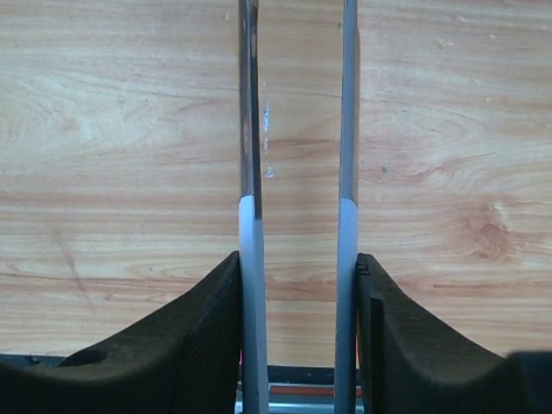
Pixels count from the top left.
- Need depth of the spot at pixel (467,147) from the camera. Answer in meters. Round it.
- 0.27 meters
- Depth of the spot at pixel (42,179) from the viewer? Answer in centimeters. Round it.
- 30 centimeters
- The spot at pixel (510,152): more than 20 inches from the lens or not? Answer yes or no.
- no
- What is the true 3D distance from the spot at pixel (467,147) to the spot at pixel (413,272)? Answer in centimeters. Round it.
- 9 centimeters
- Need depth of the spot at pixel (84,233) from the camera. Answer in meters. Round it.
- 0.32 meters
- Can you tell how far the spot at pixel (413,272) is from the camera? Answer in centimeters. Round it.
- 31 centimeters
